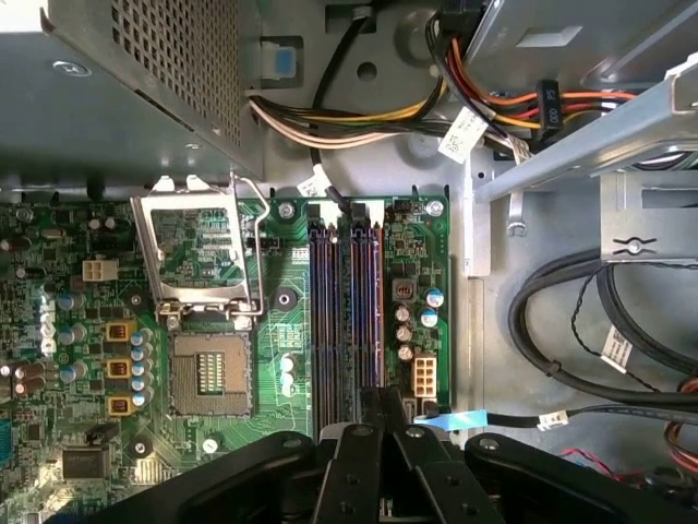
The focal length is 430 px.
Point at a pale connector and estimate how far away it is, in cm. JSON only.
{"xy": [423, 377], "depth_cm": 20.0}
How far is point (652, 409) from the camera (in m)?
0.188
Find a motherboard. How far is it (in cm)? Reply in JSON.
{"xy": [65, 361], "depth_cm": 21.5}
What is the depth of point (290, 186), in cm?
21.9
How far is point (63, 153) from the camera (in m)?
0.151
